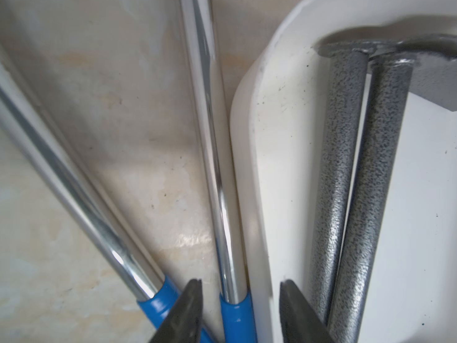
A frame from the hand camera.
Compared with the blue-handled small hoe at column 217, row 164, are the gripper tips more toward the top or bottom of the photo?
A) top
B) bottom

B)

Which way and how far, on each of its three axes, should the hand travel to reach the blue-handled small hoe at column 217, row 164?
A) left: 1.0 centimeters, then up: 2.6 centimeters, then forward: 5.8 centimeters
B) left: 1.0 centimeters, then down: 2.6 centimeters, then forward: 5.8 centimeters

A)

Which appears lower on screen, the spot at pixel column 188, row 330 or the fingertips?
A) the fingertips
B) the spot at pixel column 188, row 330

B)

